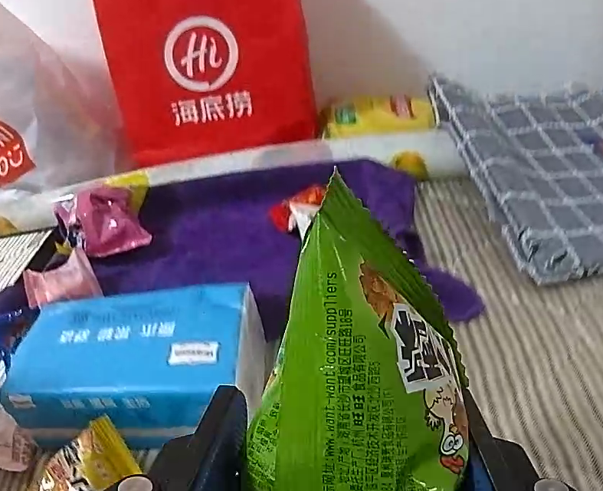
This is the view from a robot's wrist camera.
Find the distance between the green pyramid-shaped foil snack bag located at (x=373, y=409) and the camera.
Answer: 80 mm
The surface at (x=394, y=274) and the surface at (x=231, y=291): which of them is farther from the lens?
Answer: the surface at (x=231, y=291)
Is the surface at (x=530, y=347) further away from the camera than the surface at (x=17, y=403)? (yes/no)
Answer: yes
